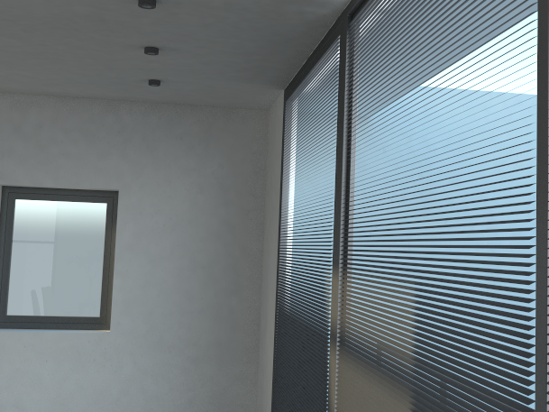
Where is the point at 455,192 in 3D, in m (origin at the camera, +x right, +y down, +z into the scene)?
(0.50, -0.04, 2.17)

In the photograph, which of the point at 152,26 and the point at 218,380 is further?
the point at 218,380

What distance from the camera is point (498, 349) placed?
176 centimetres

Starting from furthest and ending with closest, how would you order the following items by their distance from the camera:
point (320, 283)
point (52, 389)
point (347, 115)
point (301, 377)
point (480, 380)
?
point (52, 389), point (301, 377), point (320, 283), point (347, 115), point (480, 380)

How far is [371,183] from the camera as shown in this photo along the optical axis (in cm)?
310

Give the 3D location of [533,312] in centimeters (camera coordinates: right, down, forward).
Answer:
(55, 23, 167)

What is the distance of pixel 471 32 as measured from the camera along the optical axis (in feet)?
6.67

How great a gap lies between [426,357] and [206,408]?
4.32m

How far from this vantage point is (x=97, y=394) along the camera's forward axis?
623cm

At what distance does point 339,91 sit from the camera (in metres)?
3.67

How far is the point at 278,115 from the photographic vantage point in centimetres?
588

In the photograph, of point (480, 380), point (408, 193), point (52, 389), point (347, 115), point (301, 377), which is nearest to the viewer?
point (480, 380)

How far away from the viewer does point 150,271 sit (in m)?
6.32

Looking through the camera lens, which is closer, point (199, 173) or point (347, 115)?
point (347, 115)

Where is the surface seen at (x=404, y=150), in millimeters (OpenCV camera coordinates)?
(439, -189, 2679)

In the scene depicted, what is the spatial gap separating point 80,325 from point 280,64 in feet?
9.39

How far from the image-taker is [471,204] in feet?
6.71

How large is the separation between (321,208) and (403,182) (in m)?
1.30

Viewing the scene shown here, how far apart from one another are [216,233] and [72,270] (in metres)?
1.17

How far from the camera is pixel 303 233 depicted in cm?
460

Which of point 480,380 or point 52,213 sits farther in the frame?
point 52,213

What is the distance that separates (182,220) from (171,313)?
72 cm

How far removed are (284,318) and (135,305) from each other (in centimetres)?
165
